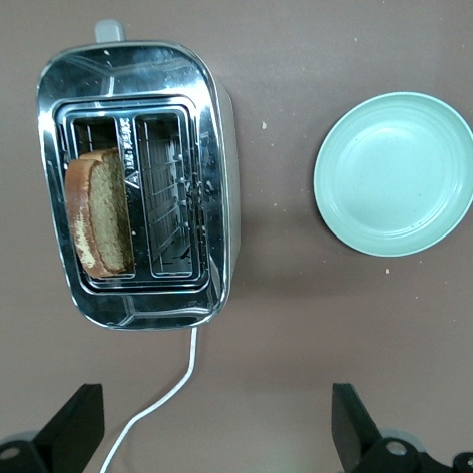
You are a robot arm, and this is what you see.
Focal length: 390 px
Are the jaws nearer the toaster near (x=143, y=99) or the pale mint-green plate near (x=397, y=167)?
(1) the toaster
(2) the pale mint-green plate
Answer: 1
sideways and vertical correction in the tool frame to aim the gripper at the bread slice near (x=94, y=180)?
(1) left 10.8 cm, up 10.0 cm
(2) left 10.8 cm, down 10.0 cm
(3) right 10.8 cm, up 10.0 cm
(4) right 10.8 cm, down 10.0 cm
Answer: 1
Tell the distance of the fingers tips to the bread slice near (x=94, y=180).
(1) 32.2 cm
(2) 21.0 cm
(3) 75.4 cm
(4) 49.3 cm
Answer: 2
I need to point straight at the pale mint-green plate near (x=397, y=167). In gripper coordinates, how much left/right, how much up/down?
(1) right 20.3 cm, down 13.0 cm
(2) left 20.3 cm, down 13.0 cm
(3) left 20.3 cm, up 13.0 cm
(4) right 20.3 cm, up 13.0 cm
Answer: 4
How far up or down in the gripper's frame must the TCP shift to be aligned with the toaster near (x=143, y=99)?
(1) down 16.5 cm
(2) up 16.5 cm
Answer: 2
